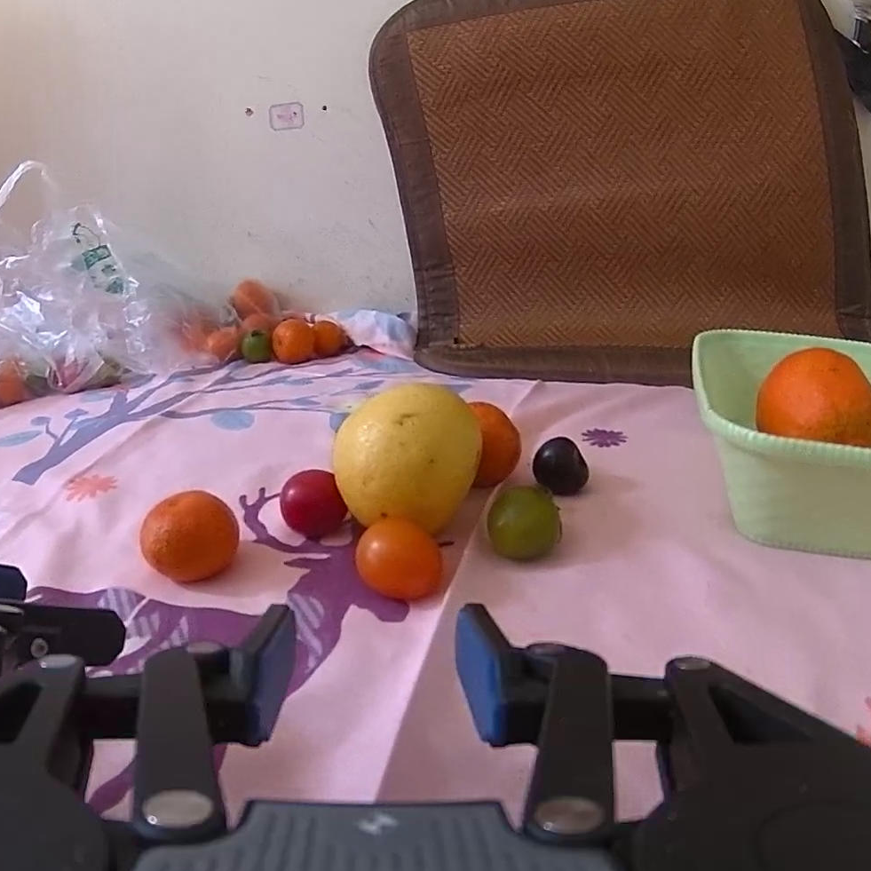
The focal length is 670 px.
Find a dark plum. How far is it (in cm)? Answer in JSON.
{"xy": [561, 464], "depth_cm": 29.1}
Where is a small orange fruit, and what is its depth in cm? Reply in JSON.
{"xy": [399, 558], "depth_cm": 23.3}
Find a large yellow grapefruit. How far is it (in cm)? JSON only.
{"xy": [407, 458], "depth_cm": 24.4}
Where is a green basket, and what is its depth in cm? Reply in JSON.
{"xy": [867, 507], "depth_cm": 20.1}
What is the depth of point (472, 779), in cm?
16.3
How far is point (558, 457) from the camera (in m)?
0.292
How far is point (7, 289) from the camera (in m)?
0.543
